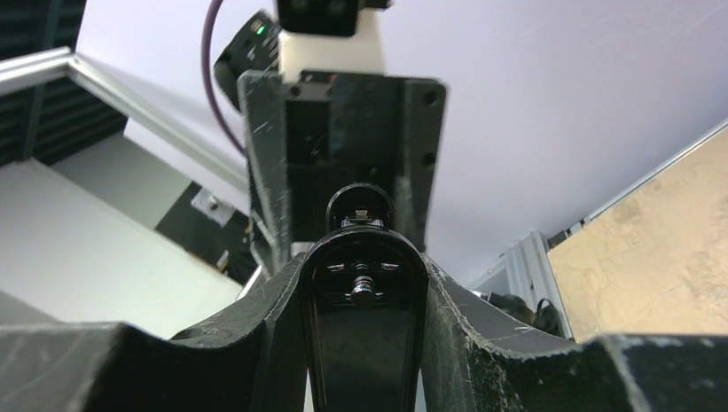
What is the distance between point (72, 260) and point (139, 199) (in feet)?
2.391

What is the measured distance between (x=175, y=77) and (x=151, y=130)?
12.1 centimetres

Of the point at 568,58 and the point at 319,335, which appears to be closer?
the point at 319,335

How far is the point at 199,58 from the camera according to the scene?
0.691 meters

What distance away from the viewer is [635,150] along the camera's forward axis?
2.114ft

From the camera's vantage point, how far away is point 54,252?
2.424 m

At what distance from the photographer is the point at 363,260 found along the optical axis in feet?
0.395

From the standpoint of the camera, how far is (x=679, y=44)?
555 mm

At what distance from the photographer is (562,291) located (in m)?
0.618

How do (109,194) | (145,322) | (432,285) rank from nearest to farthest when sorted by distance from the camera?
(432,285) < (145,322) < (109,194)

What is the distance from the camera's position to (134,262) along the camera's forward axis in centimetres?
264.1

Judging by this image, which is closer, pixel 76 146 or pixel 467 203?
pixel 467 203

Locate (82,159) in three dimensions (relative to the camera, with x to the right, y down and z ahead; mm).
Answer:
(-2234, -372, 3050)

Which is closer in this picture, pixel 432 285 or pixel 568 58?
pixel 432 285

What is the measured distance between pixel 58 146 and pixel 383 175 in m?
3.620

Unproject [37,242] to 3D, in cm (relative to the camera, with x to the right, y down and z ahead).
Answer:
(-205.6, 22.9, 241.5)

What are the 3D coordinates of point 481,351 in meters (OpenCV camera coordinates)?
(0.019, 0.023, 0.061)

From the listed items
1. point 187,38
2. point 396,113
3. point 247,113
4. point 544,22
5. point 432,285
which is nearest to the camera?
point 432,285

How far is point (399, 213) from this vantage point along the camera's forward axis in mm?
199

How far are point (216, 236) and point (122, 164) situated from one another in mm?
2541

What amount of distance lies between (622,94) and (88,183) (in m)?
3.427

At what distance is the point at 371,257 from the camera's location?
4.74 inches

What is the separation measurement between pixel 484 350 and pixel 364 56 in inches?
7.33
